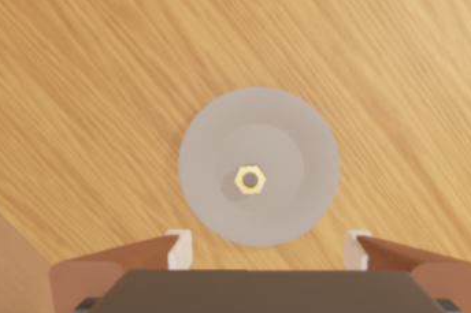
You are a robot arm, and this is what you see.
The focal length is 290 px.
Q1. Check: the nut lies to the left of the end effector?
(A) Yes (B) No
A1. A

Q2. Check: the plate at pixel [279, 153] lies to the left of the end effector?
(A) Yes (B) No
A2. B

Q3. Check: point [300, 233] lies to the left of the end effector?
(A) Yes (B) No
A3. B

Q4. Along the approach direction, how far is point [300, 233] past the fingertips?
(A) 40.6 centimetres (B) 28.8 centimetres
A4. B

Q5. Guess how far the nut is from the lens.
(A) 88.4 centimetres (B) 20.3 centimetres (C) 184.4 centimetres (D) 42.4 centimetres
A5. D

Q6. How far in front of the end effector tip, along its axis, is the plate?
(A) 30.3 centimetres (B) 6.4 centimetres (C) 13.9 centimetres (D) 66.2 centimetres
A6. A

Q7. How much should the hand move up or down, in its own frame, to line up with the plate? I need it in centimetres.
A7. 0.7 centimetres up

